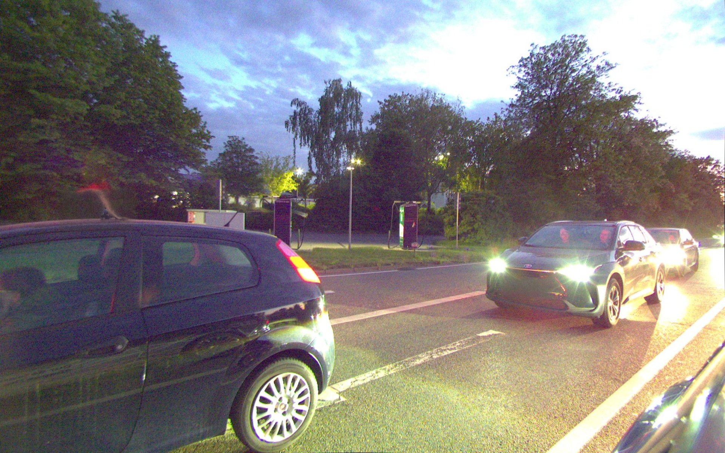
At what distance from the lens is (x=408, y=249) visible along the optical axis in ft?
58.4

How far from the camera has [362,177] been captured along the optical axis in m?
36.3

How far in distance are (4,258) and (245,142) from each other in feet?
157

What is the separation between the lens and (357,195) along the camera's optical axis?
116ft

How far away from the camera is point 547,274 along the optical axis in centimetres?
558

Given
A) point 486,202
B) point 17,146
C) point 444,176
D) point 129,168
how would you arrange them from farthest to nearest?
point 444,176, point 486,202, point 129,168, point 17,146

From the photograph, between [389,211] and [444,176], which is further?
[444,176]

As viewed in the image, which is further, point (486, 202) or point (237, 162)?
point (237, 162)

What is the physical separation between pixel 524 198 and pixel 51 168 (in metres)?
28.6

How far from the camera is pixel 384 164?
40.5 metres

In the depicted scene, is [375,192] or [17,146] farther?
[375,192]

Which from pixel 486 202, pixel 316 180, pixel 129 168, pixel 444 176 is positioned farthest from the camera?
pixel 444 176

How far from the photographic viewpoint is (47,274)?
2.05m

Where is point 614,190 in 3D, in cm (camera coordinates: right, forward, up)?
(2492, 3645, 299)

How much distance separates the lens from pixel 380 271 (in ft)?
37.7

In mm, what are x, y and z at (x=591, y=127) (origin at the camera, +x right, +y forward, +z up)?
(18074, 28997, 7087)

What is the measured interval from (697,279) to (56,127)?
2492 cm

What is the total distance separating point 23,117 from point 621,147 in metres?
44.2

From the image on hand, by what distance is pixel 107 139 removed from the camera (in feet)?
71.3

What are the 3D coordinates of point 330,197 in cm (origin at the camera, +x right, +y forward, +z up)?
(-263, 3567, 227)

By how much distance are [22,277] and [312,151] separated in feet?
114

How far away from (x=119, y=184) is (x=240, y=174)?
74.9 feet

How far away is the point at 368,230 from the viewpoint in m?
35.7
